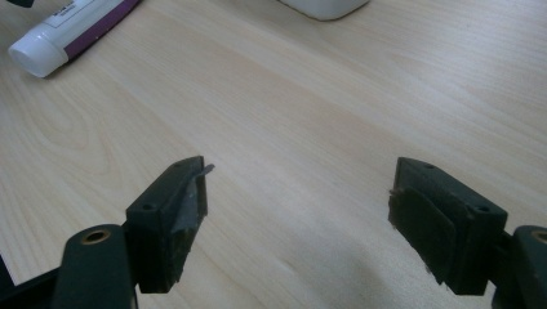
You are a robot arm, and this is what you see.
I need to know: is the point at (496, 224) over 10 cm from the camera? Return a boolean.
false
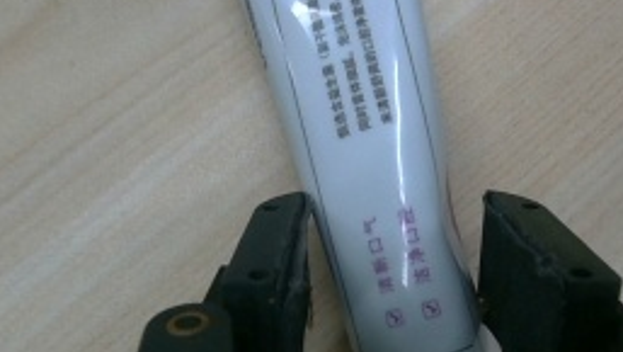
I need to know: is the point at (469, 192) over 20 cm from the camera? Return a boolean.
false
